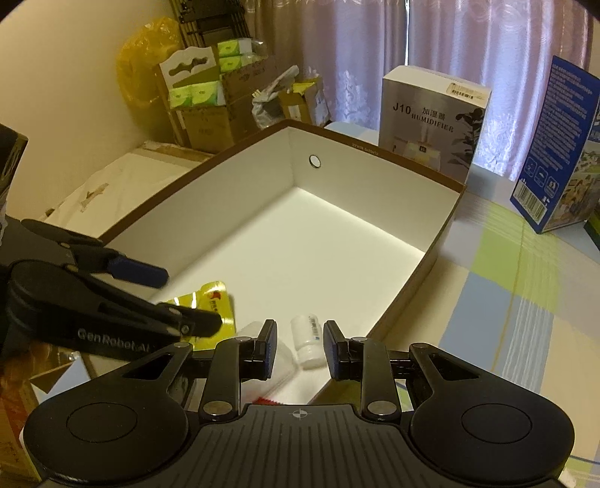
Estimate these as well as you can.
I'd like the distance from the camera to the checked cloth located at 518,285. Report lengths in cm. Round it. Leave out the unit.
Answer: 28
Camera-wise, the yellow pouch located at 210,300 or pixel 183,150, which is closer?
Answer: yellow pouch located at 210,300
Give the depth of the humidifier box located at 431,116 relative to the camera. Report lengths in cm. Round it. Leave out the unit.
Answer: 28
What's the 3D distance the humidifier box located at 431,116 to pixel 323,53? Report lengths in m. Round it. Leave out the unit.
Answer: 1.33
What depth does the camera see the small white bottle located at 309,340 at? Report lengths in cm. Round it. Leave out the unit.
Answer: 25
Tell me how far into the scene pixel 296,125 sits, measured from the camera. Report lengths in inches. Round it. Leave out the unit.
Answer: 13
